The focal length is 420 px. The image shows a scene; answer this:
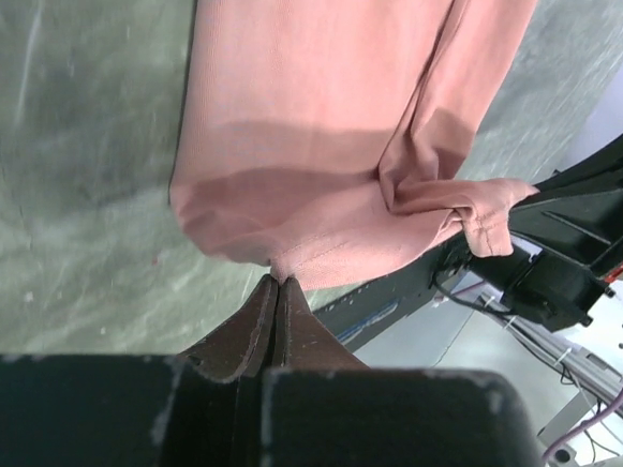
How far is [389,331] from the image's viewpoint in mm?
541

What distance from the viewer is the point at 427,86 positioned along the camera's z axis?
0.802 ft

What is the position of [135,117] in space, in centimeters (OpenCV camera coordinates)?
(-6.2, -4.1, 14.5)

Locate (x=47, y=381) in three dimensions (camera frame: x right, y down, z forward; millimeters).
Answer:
(-21, 12, 32)

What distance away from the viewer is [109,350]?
0.204m

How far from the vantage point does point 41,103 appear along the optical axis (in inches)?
4.79

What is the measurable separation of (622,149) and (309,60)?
0.214 m

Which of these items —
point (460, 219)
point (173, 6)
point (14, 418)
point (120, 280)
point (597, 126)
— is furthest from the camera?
point (597, 126)

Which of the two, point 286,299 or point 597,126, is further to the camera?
point 597,126

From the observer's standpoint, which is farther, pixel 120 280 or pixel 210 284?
pixel 210 284

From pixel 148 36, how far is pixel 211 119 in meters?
0.038

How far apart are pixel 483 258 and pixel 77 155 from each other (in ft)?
1.671

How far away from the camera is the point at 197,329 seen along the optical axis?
247 millimetres

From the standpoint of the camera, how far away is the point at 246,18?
14.7 cm

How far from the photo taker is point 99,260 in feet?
0.554

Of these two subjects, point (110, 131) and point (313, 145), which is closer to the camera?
point (110, 131)

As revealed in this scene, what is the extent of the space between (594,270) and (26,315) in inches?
12.85

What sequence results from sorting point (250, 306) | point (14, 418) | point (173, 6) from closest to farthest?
point (14, 418)
point (250, 306)
point (173, 6)

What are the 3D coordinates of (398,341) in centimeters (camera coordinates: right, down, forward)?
(12.5, 15.6, 61.0)

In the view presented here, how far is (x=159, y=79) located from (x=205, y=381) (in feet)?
0.429

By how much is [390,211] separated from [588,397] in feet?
2.624

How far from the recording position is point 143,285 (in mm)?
194

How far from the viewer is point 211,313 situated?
9.75 inches
